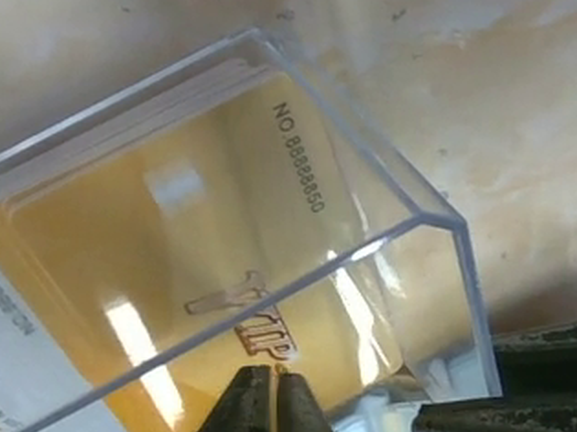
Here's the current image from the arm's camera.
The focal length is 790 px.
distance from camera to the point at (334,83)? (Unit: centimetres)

15.4 cm

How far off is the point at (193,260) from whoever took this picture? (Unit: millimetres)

149 mm

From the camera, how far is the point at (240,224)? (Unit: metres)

0.149 m

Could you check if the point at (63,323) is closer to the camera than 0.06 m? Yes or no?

no

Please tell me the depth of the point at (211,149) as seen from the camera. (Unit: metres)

0.141 m

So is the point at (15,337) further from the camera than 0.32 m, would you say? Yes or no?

no

